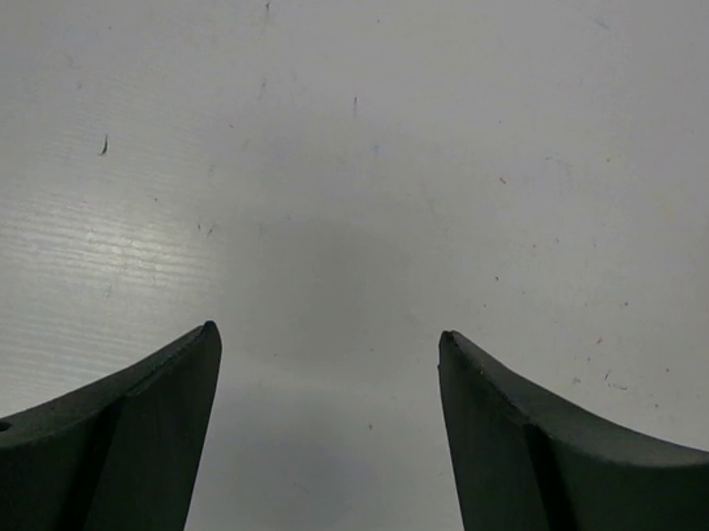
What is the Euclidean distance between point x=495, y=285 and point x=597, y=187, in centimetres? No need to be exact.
13 centimetres
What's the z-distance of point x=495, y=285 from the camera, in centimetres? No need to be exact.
38 centimetres
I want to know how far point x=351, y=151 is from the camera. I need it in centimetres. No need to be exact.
36 centimetres
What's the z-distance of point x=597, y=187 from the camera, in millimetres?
421 millimetres
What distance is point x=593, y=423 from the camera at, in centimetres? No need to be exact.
8 centimetres
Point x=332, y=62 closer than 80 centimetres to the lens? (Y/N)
Y
